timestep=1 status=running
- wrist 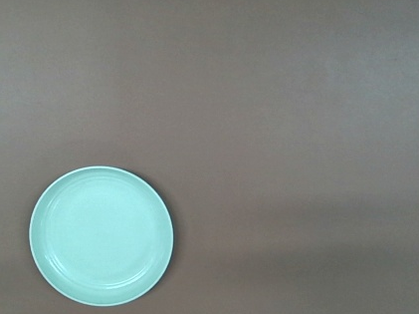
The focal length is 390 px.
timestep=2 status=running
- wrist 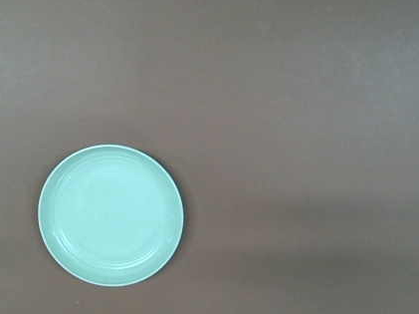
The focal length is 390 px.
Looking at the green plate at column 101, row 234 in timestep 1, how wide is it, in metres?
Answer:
Maybe 0.200 m.
